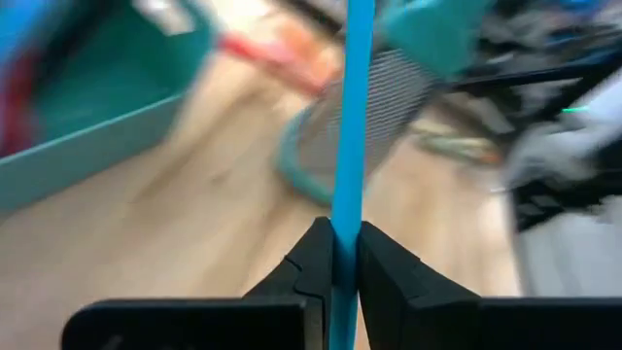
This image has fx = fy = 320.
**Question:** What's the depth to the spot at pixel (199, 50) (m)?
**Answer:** 0.295 metres

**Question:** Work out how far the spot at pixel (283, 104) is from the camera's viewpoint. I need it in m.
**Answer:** 0.475 metres

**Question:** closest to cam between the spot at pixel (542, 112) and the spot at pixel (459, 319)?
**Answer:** the spot at pixel (459, 319)

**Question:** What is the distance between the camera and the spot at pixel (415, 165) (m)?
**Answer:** 0.533 metres

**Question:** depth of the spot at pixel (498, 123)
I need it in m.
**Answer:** 0.744 metres

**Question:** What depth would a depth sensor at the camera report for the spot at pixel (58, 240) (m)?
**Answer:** 0.239 metres

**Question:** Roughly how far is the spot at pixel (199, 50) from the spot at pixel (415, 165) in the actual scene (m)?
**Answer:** 0.380 metres

